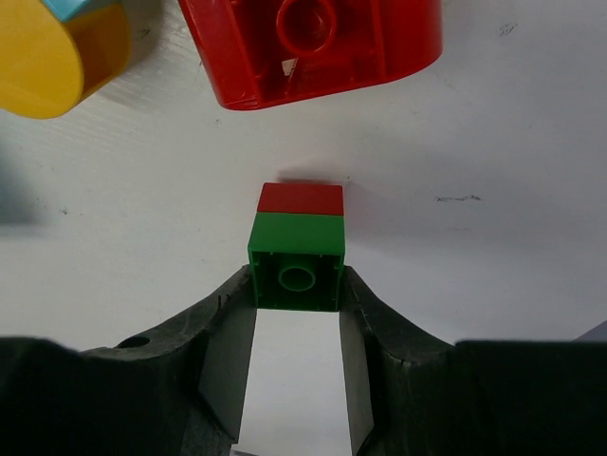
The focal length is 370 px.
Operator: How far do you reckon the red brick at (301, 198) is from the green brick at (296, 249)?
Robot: 2.6 cm
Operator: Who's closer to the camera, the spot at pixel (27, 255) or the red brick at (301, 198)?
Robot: The red brick at (301, 198)
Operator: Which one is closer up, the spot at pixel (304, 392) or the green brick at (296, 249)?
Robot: The green brick at (296, 249)
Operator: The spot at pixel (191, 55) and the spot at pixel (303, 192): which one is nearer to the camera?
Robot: The spot at pixel (191, 55)
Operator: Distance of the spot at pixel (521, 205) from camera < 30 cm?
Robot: Yes
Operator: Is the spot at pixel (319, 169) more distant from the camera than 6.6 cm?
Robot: Yes
